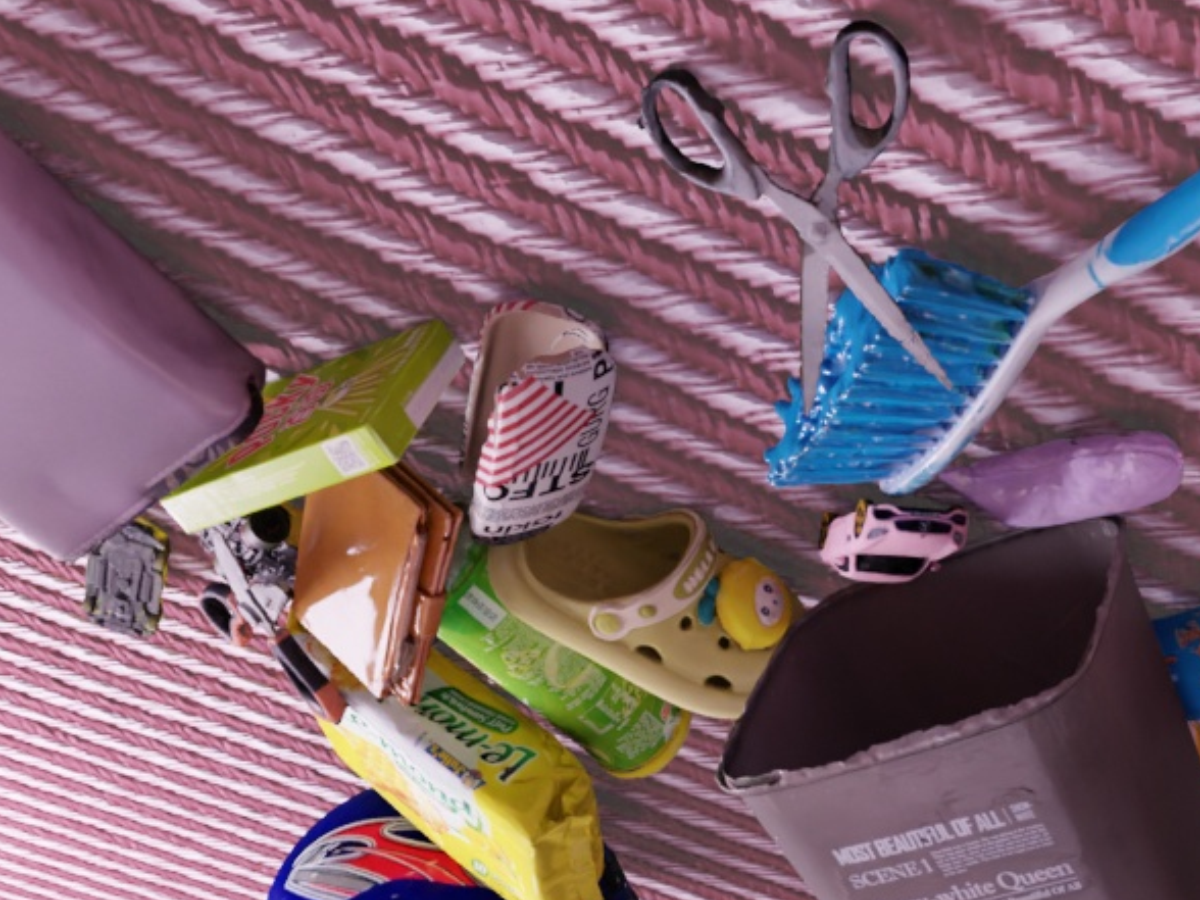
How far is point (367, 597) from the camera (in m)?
0.982
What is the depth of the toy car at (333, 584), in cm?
109.4
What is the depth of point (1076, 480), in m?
0.876
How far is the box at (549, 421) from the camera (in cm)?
92.7
